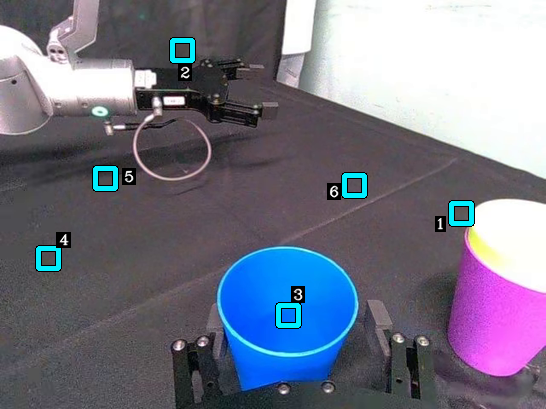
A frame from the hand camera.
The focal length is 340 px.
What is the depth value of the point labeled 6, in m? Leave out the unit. 0.399
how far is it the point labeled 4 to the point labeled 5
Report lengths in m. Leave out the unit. 0.149
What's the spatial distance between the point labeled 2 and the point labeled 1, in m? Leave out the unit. 0.687
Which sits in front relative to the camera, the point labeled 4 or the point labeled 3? point labeled 3
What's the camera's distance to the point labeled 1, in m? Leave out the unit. 0.348
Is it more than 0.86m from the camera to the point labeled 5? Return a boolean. False
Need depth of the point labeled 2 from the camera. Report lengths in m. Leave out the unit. 0.762
